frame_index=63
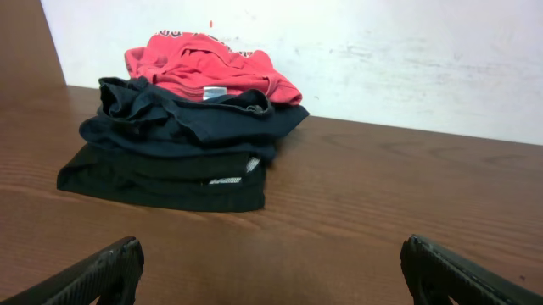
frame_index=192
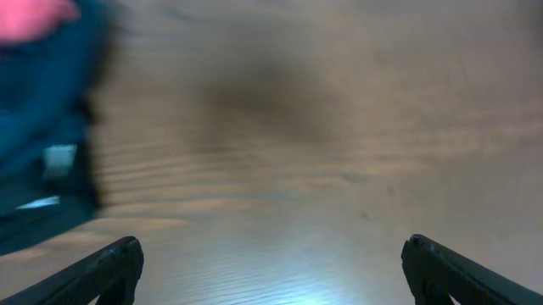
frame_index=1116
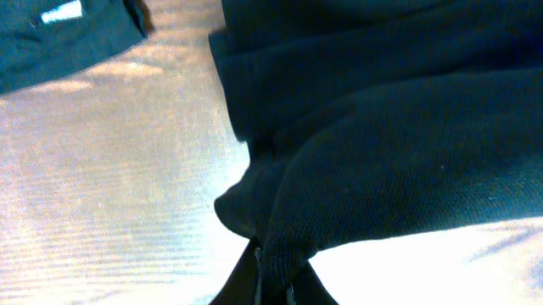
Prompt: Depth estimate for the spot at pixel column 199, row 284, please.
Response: Approx. 24 cm

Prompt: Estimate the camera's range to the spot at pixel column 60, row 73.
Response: Approx. 22 cm

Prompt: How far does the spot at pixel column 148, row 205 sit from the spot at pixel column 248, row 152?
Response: Approx. 10 cm

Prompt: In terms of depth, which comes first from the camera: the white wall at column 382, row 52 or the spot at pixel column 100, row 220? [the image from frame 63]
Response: The spot at pixel column 100, row 220

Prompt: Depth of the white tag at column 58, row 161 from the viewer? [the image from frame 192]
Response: Approx. 26 cm

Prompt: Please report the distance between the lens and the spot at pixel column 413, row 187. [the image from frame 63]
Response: Approx. 42 cm

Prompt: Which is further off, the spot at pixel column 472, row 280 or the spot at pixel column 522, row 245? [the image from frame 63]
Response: The spot at pixel column 522, row 245

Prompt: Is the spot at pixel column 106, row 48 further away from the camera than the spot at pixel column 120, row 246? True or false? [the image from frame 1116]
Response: False

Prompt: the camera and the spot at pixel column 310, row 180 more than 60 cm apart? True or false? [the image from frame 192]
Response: False

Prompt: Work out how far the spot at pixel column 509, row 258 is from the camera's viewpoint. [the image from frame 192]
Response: Approx. 29 cm

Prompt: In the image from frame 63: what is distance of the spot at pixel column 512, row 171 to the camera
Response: Approx. 49 cm

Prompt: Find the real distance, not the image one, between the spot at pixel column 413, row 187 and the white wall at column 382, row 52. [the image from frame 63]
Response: Approx. 28 cm

